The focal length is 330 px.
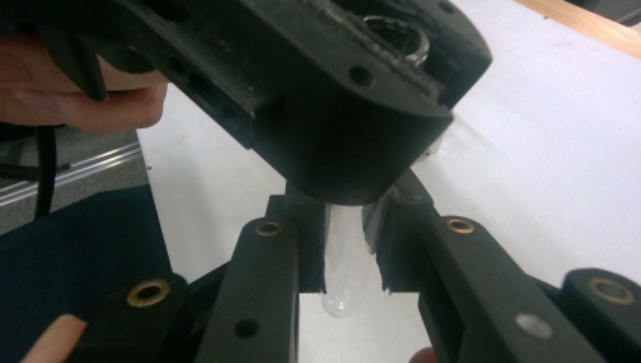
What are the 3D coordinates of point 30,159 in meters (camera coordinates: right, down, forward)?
(-1.033, -0.082, 1.165)

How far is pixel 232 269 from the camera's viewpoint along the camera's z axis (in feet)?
0.206

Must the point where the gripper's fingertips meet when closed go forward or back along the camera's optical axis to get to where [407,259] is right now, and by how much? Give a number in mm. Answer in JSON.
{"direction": "back", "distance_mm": 30}

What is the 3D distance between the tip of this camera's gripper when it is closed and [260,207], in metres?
0.147

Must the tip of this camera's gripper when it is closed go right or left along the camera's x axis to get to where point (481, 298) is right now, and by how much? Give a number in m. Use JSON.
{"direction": "right", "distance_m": 0.018}

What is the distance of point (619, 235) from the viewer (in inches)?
8.80

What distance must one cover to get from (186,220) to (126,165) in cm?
110.0

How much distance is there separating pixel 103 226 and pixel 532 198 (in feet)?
1.154

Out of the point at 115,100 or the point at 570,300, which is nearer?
the point at 570,300

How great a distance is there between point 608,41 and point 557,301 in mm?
496

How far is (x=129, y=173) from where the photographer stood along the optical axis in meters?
1.150

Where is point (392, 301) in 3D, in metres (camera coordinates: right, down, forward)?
(0.045, 0.074, 0.203)

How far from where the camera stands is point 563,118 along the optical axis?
296mm

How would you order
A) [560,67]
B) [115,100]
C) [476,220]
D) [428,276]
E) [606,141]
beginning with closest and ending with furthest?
1. [428,276]
2. [115,100]
3. [476,220]
4. [606,141]
5. [560,67]

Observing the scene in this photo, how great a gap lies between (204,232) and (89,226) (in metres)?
0.126

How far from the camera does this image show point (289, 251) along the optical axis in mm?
68

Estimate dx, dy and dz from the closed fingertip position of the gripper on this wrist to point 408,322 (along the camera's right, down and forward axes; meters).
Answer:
(0.044, 0.075, 0.082)

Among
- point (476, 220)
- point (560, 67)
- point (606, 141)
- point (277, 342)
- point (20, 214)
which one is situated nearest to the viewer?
point (277, 342)

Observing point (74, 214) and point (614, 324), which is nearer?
point (614, 324)

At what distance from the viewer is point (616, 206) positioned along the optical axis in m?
0.237

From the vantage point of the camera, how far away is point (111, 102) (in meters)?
0.117

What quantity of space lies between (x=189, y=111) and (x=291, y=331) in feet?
1.016

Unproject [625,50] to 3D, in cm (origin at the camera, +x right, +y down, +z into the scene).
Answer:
(36.1, -15.6, 38.6)

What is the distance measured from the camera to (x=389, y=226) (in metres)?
0.083

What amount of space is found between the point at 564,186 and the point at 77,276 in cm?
38.5

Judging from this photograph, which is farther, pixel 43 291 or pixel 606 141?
pixel 606 141

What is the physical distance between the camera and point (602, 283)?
0.203 ft
